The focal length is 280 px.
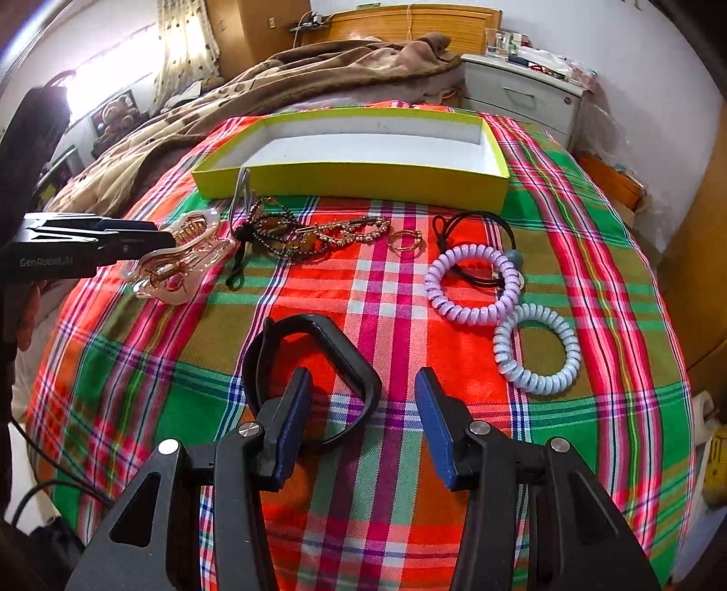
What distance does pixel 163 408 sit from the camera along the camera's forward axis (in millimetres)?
120

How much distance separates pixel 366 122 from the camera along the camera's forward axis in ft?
0.914

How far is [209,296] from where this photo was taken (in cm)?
16.3

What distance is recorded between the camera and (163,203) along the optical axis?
0.251 m

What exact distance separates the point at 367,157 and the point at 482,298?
181mm

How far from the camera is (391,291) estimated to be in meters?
0.155

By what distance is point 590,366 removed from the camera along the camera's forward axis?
4.52 inches

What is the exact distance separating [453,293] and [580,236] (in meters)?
0.136

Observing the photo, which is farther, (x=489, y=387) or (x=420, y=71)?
(x=420, y=71)

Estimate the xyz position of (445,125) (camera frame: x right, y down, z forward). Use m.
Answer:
(0.095, -0.203, 0.258)

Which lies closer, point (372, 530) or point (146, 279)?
point (372, 530)

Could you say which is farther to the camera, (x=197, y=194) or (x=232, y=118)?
(x=232, y=118)

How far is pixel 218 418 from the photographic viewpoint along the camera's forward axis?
11.7cm

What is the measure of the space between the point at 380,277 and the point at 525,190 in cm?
16.7

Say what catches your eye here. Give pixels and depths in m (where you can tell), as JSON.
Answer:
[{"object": "black bracelet", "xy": [314, 378]}, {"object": "black hair elastic", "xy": [473, 227], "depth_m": 0.179}, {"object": "gold ring", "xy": [405, 239]}]

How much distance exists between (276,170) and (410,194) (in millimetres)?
106

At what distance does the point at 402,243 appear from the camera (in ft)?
0.574

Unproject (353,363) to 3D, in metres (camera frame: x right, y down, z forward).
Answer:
(-0.003, 0.024, 0.115)
